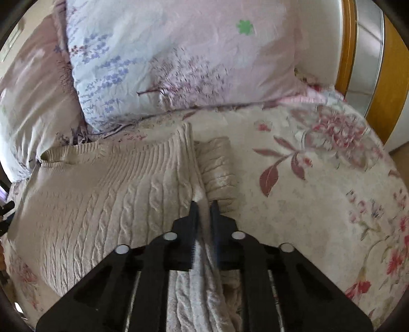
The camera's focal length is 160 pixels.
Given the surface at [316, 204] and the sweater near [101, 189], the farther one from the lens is the sweater near [101, 189].
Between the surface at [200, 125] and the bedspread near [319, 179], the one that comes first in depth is the bedspread near [319, 179].
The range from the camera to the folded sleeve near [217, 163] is 5.7in.
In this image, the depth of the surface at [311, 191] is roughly 5.1in.
